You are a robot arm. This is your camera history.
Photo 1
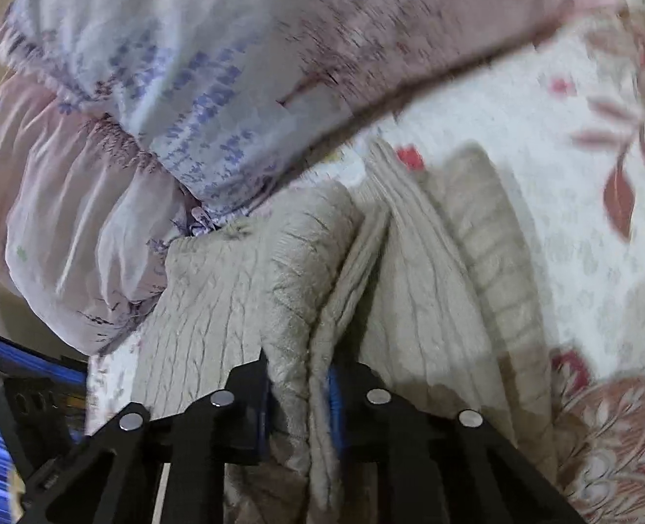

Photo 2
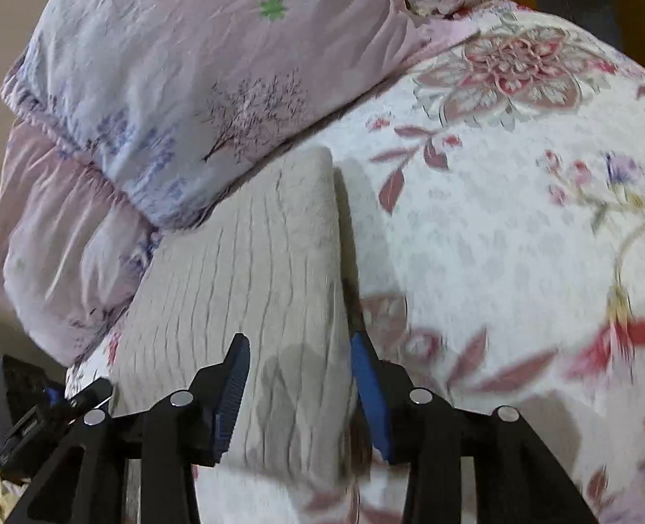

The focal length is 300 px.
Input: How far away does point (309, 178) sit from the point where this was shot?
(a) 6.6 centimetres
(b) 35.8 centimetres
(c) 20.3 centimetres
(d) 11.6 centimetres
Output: c
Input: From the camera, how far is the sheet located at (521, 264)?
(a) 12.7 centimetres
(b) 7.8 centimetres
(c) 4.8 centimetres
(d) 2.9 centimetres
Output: a
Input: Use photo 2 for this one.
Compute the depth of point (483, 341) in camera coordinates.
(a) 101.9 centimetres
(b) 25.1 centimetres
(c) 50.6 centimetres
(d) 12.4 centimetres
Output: d
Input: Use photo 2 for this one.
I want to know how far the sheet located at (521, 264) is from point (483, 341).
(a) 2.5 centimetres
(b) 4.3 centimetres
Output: b
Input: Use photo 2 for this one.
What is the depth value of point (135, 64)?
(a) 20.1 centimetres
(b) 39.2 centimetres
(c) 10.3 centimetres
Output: a
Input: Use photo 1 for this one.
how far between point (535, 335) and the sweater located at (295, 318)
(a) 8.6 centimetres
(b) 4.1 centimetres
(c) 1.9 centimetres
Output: a
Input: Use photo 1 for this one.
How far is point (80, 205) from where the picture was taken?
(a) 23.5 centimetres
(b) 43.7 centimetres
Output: a
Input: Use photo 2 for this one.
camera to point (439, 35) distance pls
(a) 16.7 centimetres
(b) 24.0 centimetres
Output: b
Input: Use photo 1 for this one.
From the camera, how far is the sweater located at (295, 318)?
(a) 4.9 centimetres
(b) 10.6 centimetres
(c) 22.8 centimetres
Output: b
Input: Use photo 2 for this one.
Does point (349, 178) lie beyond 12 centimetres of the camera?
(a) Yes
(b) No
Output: a
